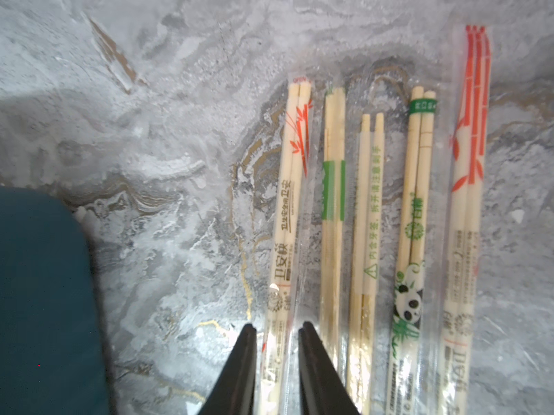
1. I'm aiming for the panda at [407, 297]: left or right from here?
Right.
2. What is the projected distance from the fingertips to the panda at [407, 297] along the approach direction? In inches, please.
Approx. 0.8 inches.
